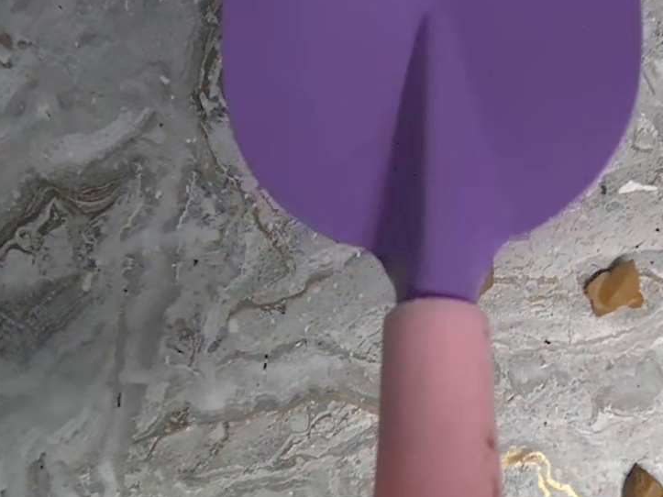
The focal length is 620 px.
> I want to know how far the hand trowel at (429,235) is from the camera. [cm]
9.7 centimetres
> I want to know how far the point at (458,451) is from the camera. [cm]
7.9 centimetres
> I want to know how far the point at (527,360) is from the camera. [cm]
24.1 centimetres
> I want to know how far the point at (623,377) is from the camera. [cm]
23.2 centimetres
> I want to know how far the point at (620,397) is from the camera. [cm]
23.1 centimetres
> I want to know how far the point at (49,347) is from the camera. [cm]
28.2 centimetres
